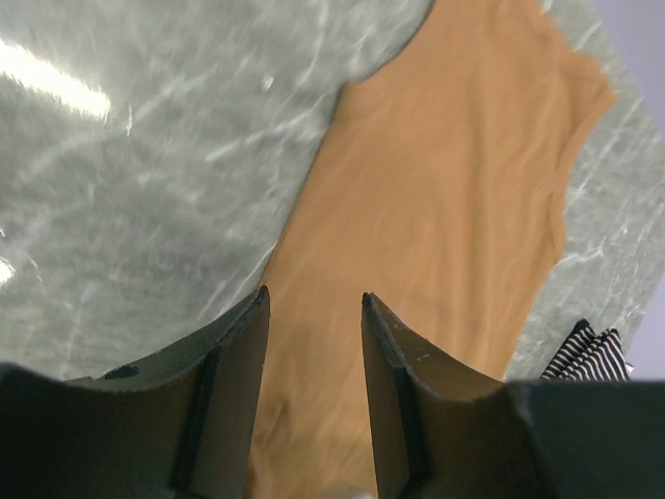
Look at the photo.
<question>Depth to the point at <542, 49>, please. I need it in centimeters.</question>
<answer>40.5 centimeters</answer>
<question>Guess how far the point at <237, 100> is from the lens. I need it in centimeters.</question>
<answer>26.3 centimeters</answer>
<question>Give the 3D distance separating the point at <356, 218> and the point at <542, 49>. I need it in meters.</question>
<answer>0.271 meters</answer>
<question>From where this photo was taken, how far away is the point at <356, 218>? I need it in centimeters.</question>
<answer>33.5 centimeters</answer>
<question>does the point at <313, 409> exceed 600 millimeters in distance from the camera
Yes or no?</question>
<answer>no</answer>
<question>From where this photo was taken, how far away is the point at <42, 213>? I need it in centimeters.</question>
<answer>22.3 centimeters</answer>
